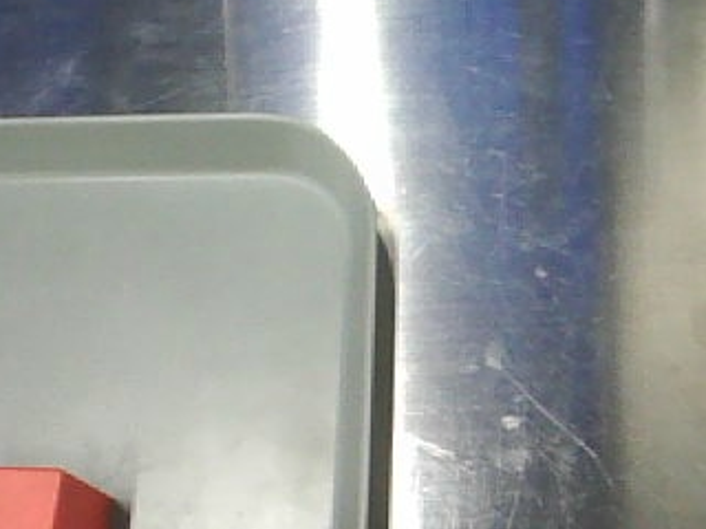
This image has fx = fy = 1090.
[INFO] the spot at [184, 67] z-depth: 325 millimetres
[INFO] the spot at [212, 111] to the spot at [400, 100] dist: 54 millimetres
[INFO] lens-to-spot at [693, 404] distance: 264 millimetres
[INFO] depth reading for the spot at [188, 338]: 288 millimetres
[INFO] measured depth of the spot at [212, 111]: 318 millimetres
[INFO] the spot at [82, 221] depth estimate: 305 millimetres
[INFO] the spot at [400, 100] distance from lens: 310 millimetres
